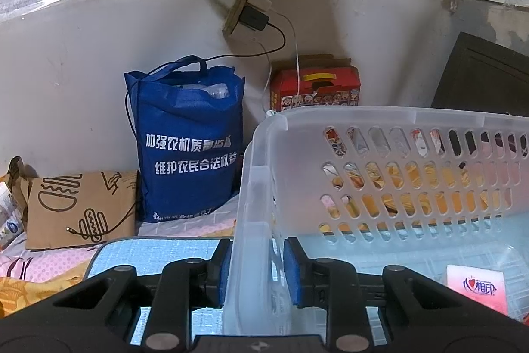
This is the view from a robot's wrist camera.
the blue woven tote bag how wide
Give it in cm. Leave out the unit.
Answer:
24.5
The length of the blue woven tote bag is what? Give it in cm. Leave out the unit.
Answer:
37.8
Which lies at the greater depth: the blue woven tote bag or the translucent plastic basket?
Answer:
blue woven tote bag
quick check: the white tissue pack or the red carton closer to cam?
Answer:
white tissue pack
